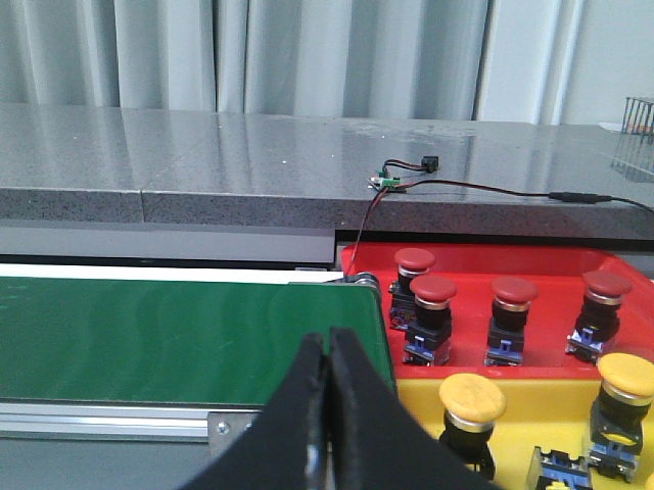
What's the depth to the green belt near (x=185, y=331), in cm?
35.8

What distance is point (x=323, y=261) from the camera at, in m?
0.619

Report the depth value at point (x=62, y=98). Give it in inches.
45.3

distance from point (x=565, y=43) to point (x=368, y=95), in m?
0.427

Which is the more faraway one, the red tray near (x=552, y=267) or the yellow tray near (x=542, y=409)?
red tray

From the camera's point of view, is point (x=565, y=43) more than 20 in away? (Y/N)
Y

